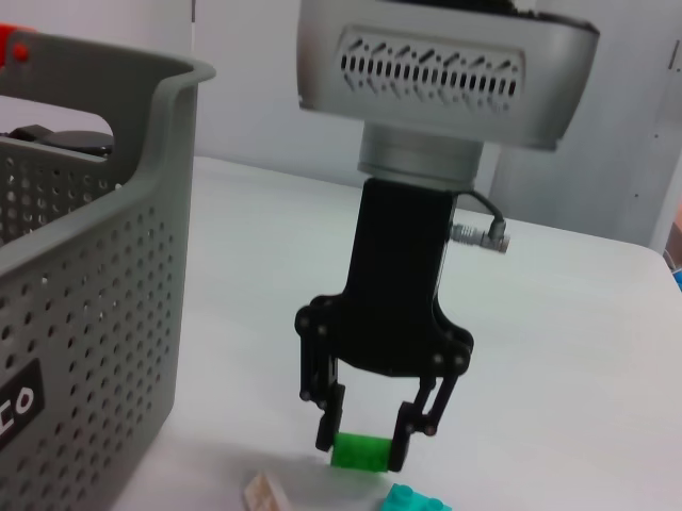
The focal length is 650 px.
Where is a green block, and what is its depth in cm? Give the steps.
Position in the image: (359, 451)
Edge pixels: (334, 449), (389, 456)
Size in the image = √((389 - 334)² + (456 - 449)²) = 55 px
Real size ≈ 2.9 cm
Depth = focal length × real size / size in the image = 650 × 2.9 / 55 = 34.3 cm
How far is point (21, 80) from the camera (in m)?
0.355
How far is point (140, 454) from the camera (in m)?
0.322
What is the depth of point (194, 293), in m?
0.508
